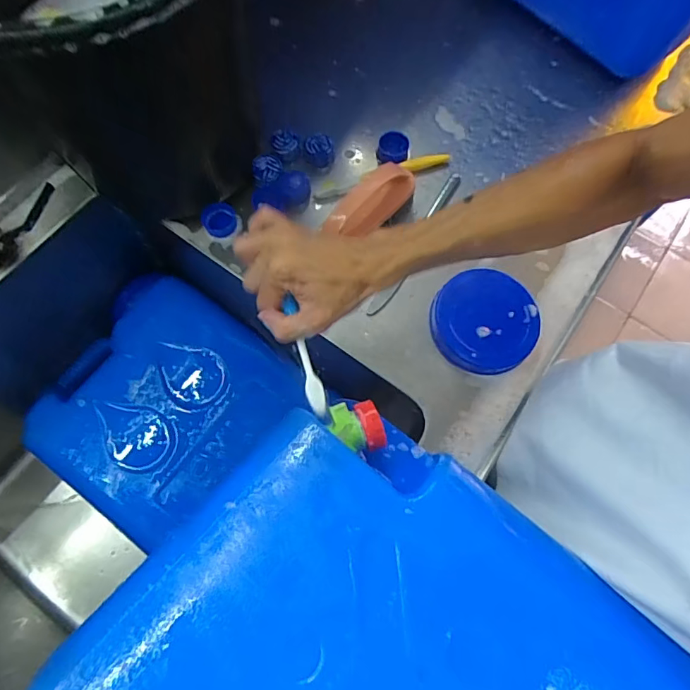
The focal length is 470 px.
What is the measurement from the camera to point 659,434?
321 mm

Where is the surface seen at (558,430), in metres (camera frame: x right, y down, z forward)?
(0.193, 0.077, 0.423)

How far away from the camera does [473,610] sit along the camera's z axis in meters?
0.291

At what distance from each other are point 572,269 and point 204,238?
17.70 inches

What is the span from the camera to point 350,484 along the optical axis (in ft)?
1.070

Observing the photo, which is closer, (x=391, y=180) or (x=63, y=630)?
(x=391, y=180)

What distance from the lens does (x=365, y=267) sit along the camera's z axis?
379 millimetres

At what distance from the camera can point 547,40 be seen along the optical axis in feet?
2.247

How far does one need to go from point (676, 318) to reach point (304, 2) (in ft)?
4.411

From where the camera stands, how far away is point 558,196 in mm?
358

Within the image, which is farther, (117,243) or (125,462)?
(117,243)

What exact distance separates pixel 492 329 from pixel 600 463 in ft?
0.639

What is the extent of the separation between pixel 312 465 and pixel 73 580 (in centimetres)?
59.5

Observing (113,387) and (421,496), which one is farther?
(113,387)

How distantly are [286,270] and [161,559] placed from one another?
0.226 metres

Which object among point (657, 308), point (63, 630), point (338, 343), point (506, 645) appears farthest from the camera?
point (657, 308)

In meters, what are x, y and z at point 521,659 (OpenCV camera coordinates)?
(0.104, 0.186, 0.278)

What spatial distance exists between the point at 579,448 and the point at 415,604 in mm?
197

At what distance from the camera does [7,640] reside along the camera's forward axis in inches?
23.22

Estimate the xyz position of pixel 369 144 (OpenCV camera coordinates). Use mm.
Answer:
(36, -292, 685)

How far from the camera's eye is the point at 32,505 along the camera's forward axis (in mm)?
755

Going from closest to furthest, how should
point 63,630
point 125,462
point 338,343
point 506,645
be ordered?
1. point 506,645
2. point 338,343
3. point 125,462
4. point 63,630

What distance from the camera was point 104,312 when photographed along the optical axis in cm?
73.0
